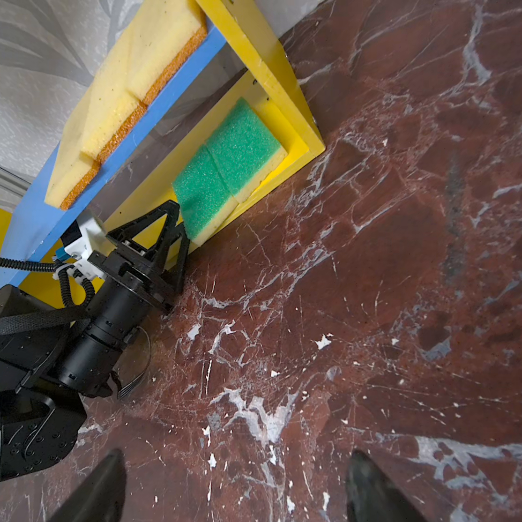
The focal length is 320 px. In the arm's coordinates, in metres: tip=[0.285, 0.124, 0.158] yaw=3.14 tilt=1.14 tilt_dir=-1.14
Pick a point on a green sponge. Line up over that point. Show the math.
Green sponge: at (248, 153)
Where the gripper would land: (394, 464)
Error right in the picture ≈ -0.069 m
Error up in the picture ≈ 0.276 m
Picture right, in the arm's axes = (cos(yaw), sin(yaw)) = (cos(3.14), sin(3.14)) = (-1.000, 0.002)
Picture up, in the arm's axes = (-sin(yaw), cos(yaw)) = (-0.002, -1.000)
Move = error right · picture right + error up · picture up = -0.069 · (-1.000, 0.002) + 0.276 · (-0.002, -1.000) = (0.068, -0.276) m
New position = tip + move = (0.285, 0.124) + (0.068, -0.276) = (0.353, -0.152) m
Length of the move = √(0.068² + (-0.276)²) = 0.284 m
Already lined up (within 0.02 m)? 0.284 ≥ 0.02, so no
